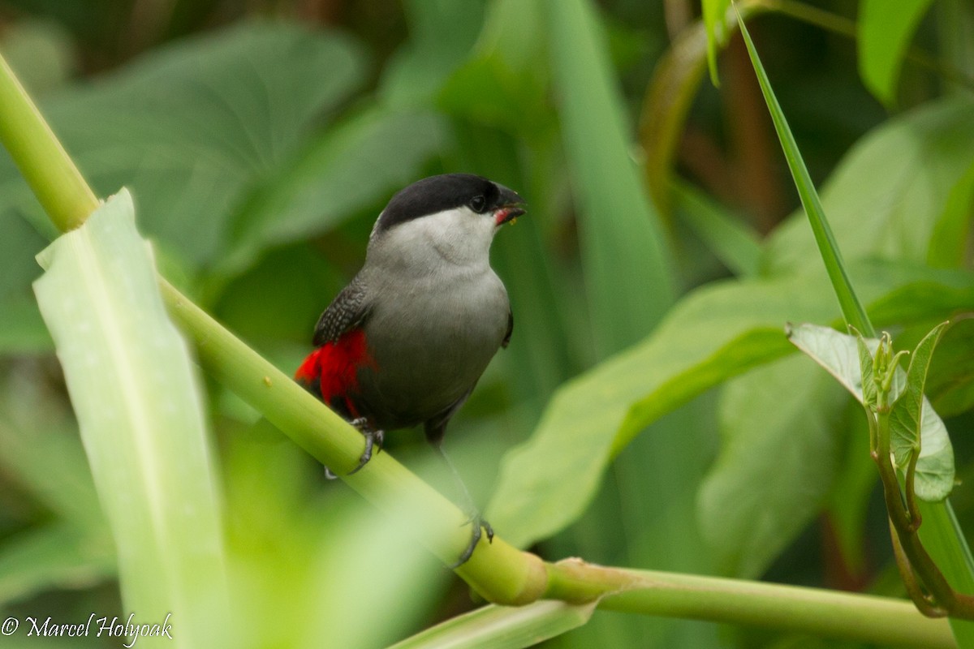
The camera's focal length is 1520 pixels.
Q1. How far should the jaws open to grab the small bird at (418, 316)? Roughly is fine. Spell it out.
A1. thirty-nine millimetres

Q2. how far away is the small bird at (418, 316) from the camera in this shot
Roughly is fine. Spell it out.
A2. three hundred thirty-eight millimetres

